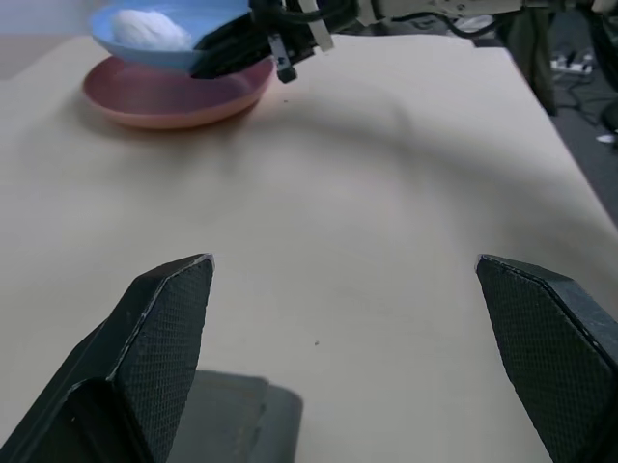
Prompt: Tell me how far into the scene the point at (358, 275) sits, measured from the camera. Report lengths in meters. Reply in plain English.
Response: I'd say 0.234 m.

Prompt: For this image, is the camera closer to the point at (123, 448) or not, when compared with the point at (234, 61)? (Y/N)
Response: Y

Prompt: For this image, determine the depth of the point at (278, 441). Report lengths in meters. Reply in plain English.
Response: Somewhere near 0.150 m.

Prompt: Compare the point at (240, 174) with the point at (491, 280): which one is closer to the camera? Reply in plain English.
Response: The point at (491, 280).

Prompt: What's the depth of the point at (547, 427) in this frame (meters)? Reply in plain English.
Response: It's 0.071 m away.

